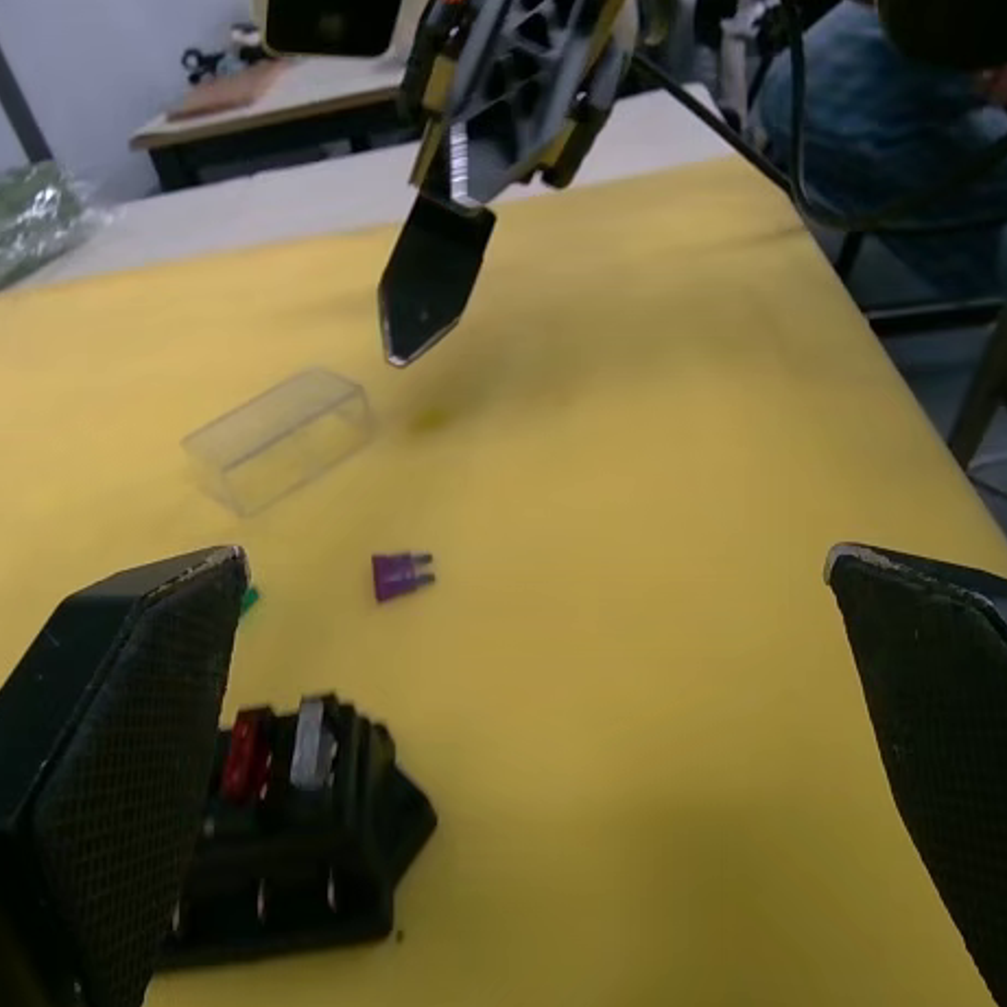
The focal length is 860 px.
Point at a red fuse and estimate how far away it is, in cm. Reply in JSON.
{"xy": [247, 761], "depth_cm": 16.8}
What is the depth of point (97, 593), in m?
0.08
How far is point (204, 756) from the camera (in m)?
0.09
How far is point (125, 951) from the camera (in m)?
0.07
